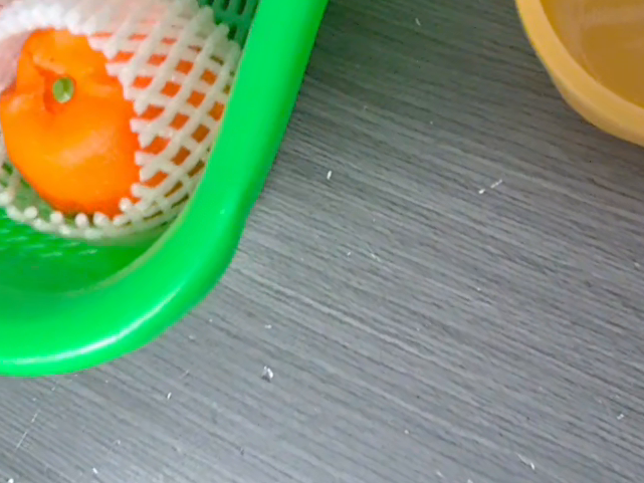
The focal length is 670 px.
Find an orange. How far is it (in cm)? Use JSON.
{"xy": [71, 118], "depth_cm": 19.2}
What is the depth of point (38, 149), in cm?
19.4
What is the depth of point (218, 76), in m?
0.20
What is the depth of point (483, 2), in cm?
24.7
